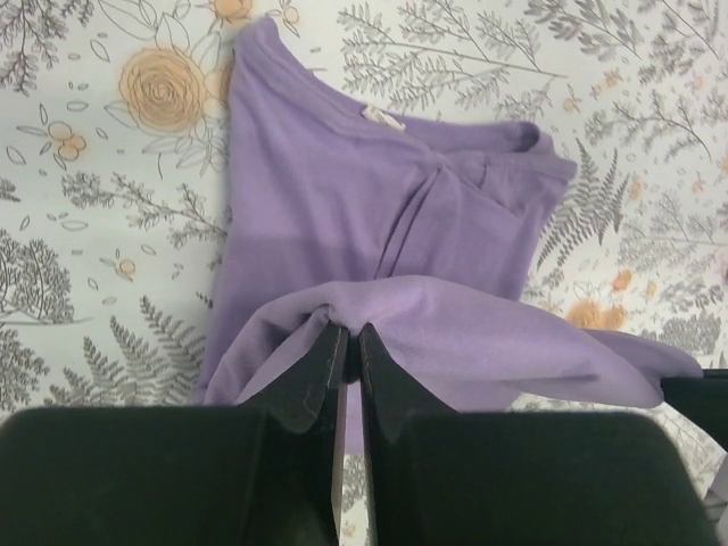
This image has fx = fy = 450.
I want the depth gap: how far behind the point at (504, 77) is the point at (677, 179)? Give it in cm. Return JSON.
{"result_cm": 9.3}
Let me know the depth of the point at (480, 299). Give it in cm. Return JSON.
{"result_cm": 19.7}
Which is farther from the spot the photo was taken from, the point at (724, 421) or the point at (603, 24)? Return JSON.
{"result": "point at (603, 24)"}
Distance, the point at (677, 179) to the point at (504, 77)? Give it in cm. Return JSON.
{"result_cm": 20.9}
